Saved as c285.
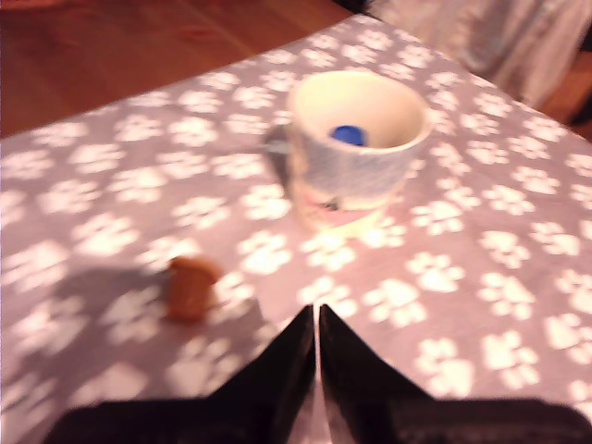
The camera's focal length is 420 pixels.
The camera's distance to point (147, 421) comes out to 55mm.
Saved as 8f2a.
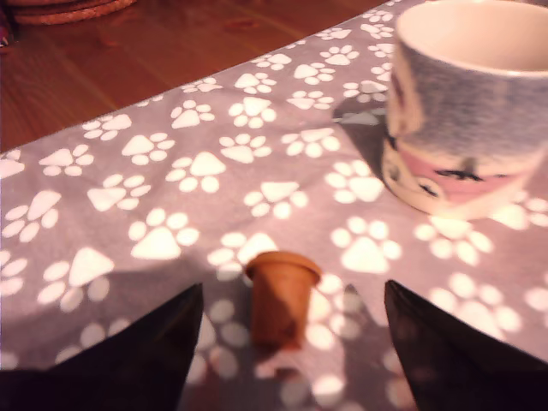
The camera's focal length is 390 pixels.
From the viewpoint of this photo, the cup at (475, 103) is 147mm away.
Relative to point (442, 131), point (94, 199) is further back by 46mm.
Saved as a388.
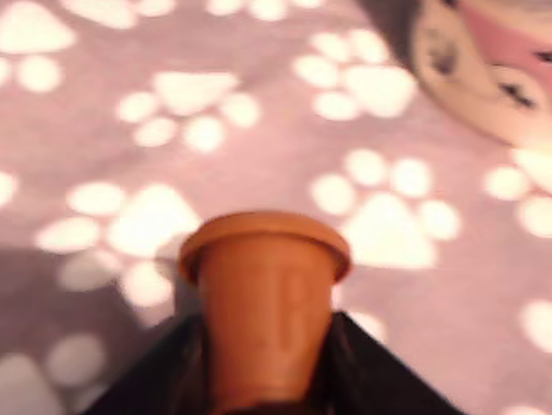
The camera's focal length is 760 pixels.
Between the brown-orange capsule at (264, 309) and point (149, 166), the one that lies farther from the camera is point (149, 166).
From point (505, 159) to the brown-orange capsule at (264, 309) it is 88mm.
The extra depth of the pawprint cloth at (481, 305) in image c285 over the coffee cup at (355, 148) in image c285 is 36mm.
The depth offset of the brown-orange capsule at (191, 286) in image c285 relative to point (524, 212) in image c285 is -93mm.
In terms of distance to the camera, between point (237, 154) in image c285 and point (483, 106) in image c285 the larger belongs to point (483, 106) in image c285.
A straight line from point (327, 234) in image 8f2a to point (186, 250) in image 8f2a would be 68mm long.
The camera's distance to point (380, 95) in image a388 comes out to 192mm.
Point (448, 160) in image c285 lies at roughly 339mm from the camera.
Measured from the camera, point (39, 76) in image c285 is 366mm away.
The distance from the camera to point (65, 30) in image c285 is 422mm.
